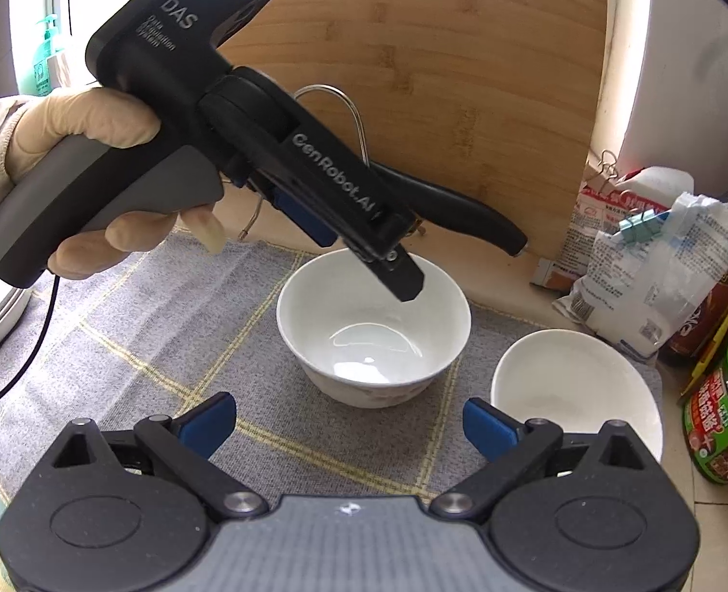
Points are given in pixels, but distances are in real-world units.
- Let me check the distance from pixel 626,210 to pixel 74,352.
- 493 mm
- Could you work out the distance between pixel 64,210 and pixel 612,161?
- 410 mm
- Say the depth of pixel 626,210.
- 256 mm
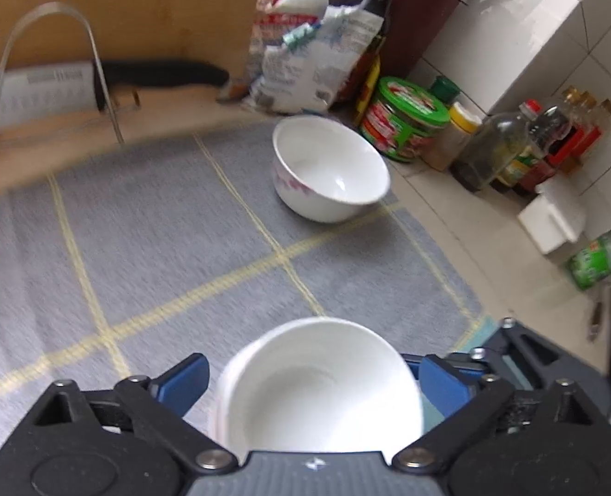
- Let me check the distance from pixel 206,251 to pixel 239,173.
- 96 mm
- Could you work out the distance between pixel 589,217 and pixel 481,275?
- 615 mm
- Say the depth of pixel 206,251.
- 261 mm
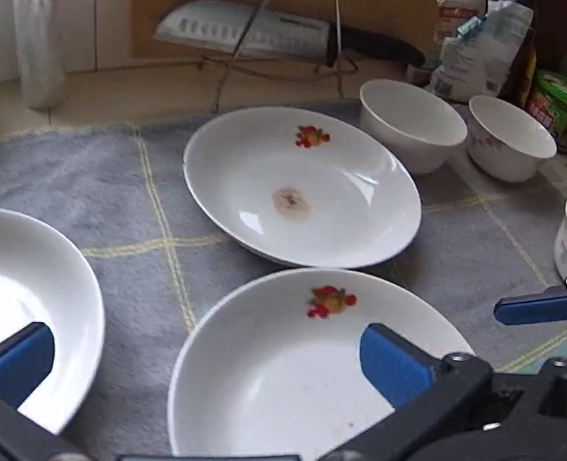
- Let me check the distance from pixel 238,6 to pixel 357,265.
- 265 mm
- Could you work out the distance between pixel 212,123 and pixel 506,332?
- 286 mm
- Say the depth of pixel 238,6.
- 402 mm
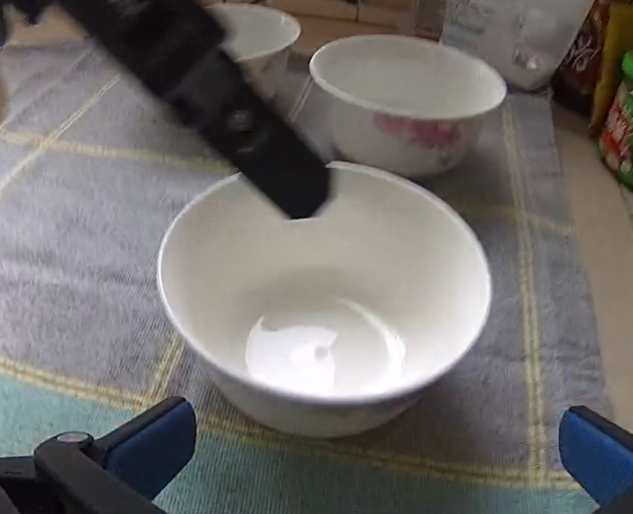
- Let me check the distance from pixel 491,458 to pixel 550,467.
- 24 mm
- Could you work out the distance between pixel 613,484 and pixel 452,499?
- 96 mm
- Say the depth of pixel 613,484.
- 93 mm
